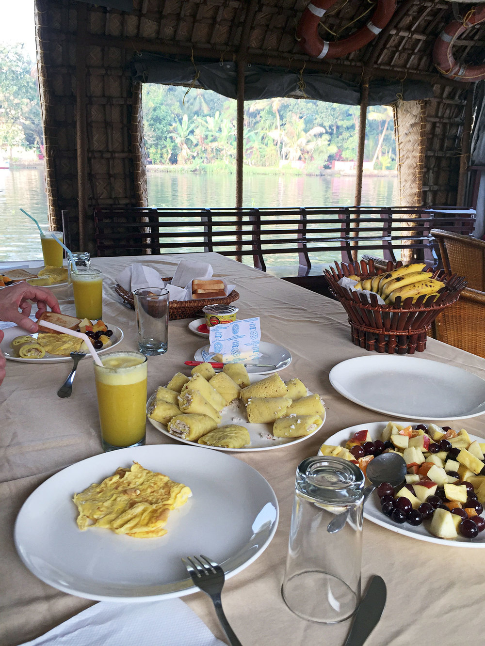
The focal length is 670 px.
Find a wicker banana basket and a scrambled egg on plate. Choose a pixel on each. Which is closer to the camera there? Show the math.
Wicker banana basket: at (395, 316), depth ≈ 117.8 cm
Scrambled egg on plate: at (131, 502), depth ≈ 73.3 cm
Comparison: 73.3 < 117.8
Closer to the camera: scrambled egg on plate
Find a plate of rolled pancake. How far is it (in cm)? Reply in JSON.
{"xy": [234, 409], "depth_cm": 96.9}
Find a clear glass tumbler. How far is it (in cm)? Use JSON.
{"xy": [321, 549], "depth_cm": 64.2}
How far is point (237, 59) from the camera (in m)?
3.891
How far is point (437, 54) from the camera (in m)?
4.435
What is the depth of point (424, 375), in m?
1.131
